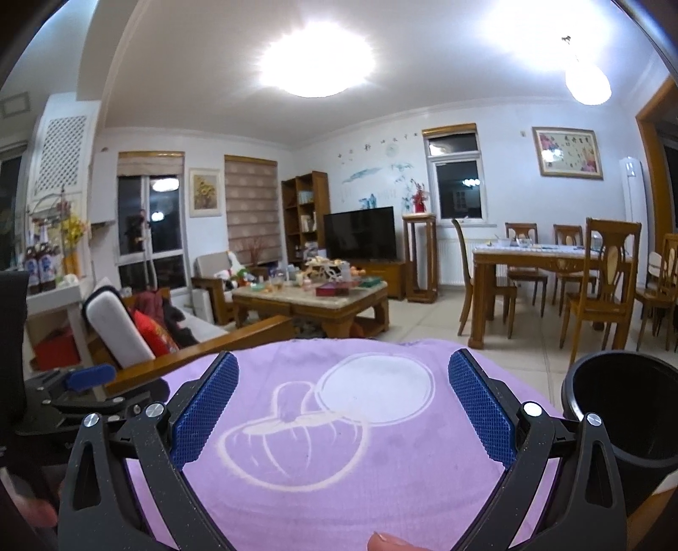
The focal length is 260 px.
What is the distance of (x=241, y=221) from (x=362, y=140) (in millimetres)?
2325

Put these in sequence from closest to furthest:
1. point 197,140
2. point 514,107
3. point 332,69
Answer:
1. point 332,69
2. point 514,107
3. point 197,140

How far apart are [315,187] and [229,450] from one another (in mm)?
4268

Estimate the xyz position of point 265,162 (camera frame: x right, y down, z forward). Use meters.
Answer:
(-1.328, -2.128, 4.110)

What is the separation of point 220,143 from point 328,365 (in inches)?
166.02

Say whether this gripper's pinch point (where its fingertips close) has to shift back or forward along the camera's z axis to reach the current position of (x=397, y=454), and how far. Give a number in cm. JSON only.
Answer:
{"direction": "forward", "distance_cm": 7.2}

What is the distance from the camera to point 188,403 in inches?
2.67

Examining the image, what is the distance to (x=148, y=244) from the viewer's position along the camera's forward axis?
8.964 feet

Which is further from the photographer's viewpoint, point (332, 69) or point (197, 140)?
point (197, 140)

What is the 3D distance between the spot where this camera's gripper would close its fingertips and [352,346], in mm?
315

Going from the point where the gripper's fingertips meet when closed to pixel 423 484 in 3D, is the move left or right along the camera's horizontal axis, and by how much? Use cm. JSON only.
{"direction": "right", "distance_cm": 6.6}

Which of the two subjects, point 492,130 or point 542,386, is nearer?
point 542,386

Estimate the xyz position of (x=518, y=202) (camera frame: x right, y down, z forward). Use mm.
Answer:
(2257, -1035, 2665)

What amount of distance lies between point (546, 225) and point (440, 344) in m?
3.27

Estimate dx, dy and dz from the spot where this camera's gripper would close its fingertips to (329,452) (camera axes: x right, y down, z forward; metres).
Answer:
(-0.012, 0.125, 0.086)

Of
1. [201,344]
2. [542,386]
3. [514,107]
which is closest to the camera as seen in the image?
[201,344]

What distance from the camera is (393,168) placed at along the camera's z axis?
3.57 m

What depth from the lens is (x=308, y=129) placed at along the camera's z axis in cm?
384.8

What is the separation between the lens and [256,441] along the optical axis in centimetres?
23.2

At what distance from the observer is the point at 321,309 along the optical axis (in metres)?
1.81

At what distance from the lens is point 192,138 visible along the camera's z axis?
9.857ft

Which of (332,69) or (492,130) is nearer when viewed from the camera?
(332,69)

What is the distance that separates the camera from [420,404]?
0.27 m

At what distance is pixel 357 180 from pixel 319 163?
875 millimetres

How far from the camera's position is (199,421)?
0.07m

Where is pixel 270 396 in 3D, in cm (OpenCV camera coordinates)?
(-9.3, 14.8, 31.6)

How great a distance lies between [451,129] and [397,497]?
3.91 m
